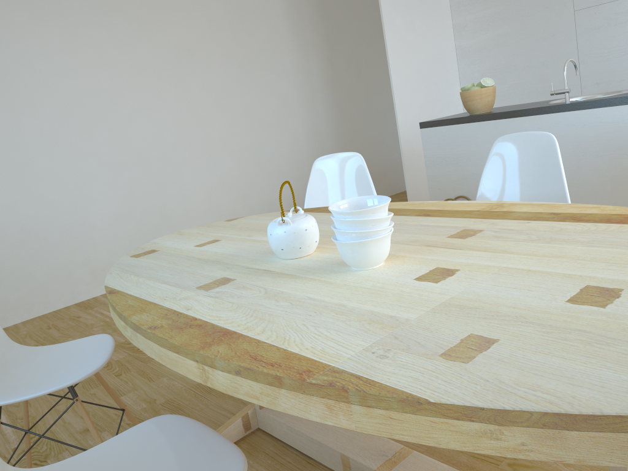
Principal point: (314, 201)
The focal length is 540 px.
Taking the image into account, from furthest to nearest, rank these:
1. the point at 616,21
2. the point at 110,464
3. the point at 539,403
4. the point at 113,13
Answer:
the point at 113,13 > the point at 616,21 > the point at 110,464 > the point at 539,403

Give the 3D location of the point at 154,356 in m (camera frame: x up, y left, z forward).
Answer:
(-0.33, 0.33, 1.14)

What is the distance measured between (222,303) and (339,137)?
16.0 ft

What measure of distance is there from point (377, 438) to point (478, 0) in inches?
165

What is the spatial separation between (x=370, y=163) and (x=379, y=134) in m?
0.39

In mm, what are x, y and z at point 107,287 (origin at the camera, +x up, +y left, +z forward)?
(-247, 591, 1555)

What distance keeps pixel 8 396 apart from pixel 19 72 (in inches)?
120

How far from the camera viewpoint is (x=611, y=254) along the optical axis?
43.8 inches

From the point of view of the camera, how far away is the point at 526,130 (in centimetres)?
286

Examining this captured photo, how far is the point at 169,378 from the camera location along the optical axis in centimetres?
259

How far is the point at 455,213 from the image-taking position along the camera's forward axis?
1727 millimetres

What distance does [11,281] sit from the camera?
12.8 feet

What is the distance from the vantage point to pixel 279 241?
148 centimetres

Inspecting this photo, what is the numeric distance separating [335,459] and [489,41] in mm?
4119

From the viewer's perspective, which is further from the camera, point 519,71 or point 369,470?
point 519,71

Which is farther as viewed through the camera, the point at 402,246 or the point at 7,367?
the point at 7,367

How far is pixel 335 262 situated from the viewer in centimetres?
140

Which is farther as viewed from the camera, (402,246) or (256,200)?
(256,200)

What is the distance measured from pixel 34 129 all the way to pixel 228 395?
2732 mm

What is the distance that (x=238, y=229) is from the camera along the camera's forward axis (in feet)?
6.84

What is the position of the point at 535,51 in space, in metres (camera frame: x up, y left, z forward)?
(1.25, -1.85, 4.53)

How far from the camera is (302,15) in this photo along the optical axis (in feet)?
18.5

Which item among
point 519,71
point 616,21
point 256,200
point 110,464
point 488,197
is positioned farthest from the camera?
point 256,200
